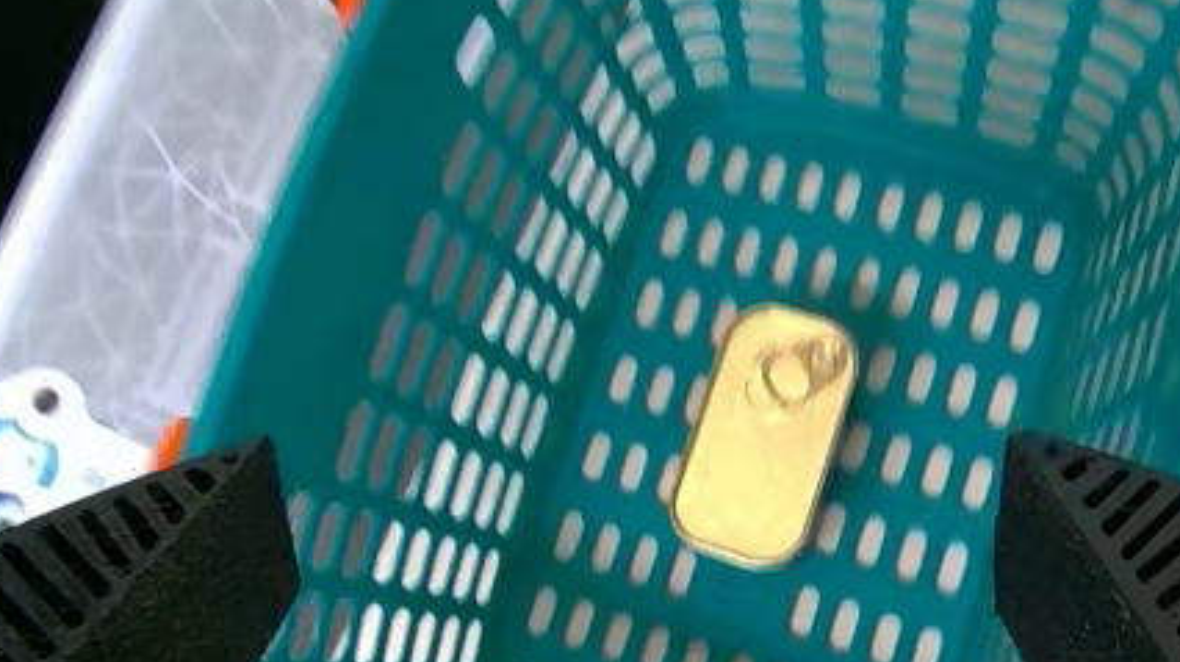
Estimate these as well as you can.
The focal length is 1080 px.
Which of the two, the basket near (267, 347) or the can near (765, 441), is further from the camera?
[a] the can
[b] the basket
[a]
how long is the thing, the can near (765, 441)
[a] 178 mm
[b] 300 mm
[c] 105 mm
[c]
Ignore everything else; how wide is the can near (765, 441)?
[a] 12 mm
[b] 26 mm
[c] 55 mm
[c]
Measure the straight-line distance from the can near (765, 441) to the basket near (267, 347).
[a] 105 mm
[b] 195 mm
[b]
